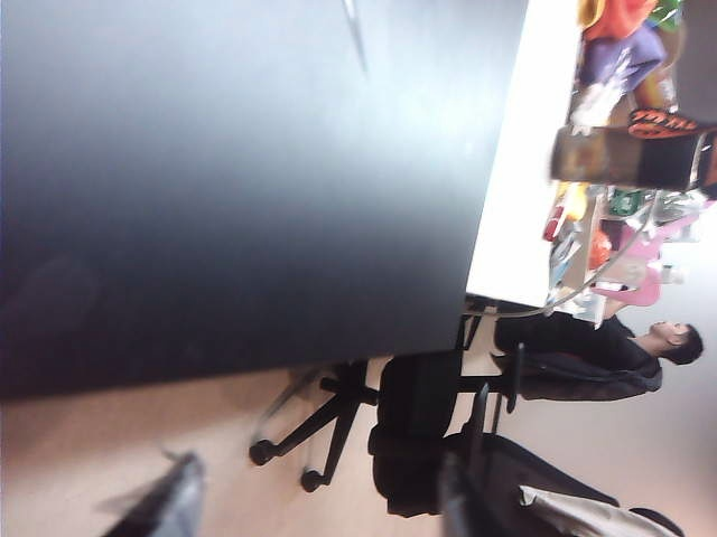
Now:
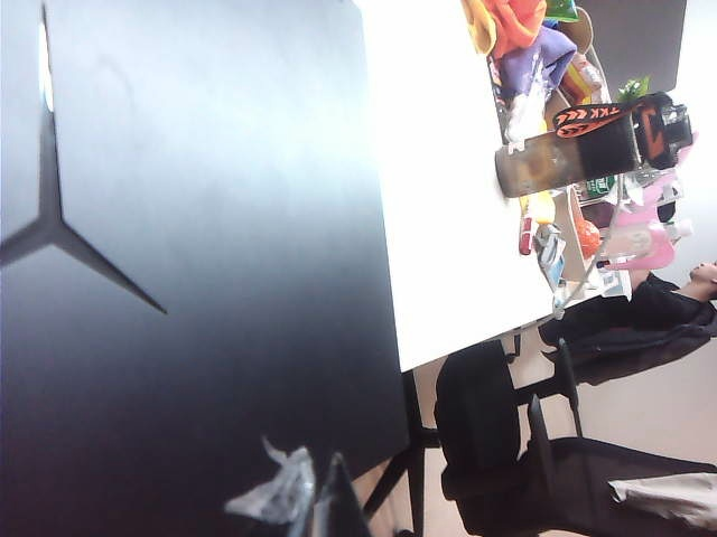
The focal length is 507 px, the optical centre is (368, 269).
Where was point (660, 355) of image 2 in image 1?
[596, 391]
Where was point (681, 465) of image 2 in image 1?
[589, 491]
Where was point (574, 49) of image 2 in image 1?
[659, 60]
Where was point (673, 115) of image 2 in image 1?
out of view
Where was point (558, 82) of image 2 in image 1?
[634, 86]
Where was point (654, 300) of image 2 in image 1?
[611, 339]
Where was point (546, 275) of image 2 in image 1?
[551, 270]
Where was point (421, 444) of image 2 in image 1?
[359, 398]
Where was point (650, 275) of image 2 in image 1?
[614, 316]
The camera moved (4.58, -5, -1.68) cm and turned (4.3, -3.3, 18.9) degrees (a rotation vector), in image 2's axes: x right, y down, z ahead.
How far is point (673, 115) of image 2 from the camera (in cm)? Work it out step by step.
In image 1: out of view, so can't triangulate
Estimated depth ≈ 55.8 cm
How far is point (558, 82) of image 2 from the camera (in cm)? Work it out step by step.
In image 1: (634, 86)
Lens distortion: small
Corrected for the turn = (634, 86) rotated by (-4.3, 3.3, -18.9) degrees = (595, 43)
Parallax in y = 43 - 82 = -39 px
Pixels from centre = 43 - 269 = -226 px
Depth = (focal length × move down - pixels from centre × move ahead) / parallax = (507 × (-5) - (-226) × (-1.68)) / (-39) = (-2535 - 379.68) / (-39) = -2914.68 / (-39) = 74.7 cm
